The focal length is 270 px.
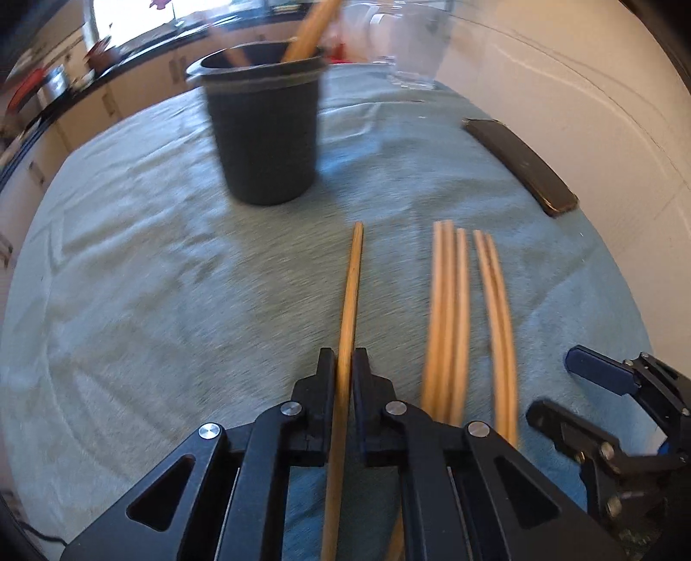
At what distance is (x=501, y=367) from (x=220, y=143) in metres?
0.205

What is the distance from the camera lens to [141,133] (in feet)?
0.766

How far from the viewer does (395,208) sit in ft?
0.583

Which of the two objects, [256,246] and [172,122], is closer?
[256,246]

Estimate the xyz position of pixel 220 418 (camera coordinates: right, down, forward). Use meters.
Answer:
(-0.060, 0.064, 0.108)

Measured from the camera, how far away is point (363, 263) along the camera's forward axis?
15.4cm

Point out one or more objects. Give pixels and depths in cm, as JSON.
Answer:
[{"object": "teal cloth", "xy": [151, 281], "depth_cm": 13.8}, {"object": "dark utensil cup", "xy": [266, 125], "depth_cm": 11.7}]

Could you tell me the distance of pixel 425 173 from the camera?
0.659 feet

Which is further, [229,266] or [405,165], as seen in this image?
[405,165]

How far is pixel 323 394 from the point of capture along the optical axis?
0.087 m

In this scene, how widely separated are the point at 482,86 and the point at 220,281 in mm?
598

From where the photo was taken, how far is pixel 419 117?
25.5cm

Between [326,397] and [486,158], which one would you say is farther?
[486,158]

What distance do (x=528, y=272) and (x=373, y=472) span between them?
6.62 inches

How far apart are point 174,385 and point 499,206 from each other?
0.266 metres

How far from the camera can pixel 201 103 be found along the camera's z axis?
0.263 metres

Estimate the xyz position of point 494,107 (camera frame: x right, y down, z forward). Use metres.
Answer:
(0.306, -0.365, 0.382)

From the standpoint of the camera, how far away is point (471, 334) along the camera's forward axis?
137 mm
